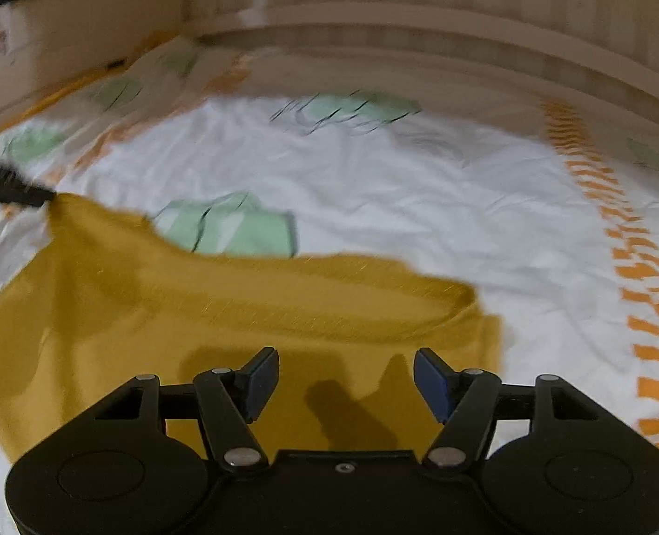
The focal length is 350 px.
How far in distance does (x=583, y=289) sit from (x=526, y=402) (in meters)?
0.18

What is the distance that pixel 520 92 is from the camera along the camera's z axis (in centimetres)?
58.8

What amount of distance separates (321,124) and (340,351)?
406 millimetres

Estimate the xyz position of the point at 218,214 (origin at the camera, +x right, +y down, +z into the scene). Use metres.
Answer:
(-0.091, -0.044, 0.273)

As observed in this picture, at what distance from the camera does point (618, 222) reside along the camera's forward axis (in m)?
0.28

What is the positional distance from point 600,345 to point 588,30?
2.664 feet

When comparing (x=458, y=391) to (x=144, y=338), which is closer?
(x=458, y=391)

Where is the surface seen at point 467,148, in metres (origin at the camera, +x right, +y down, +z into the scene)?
(0.182, -0.160, 0.417)

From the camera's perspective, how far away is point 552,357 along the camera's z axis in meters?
0.17

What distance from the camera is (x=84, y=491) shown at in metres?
0.04

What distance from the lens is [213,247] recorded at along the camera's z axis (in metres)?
0.26

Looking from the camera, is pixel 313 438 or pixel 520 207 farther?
pixel 520 207

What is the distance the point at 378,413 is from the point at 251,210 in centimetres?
18.8

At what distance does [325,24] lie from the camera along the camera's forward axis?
31.21 inches

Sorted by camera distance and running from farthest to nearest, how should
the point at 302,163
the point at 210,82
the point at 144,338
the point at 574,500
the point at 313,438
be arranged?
the point at 210,82, the point at 302,163, the point at 144,338, the point at 313,438, the point at 574,500

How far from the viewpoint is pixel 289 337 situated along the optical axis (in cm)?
18.4

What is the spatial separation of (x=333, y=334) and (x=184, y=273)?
0.407 ft

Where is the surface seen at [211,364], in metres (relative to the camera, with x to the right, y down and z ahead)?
(-0.064, 0.052, 0.173)

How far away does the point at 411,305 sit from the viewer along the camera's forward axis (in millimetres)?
190

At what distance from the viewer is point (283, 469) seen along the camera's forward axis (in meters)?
0.05

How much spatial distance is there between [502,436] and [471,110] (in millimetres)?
593

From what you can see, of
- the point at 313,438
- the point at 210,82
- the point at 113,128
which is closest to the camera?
the point at 313,438

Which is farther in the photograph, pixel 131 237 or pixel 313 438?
pixel 131 237
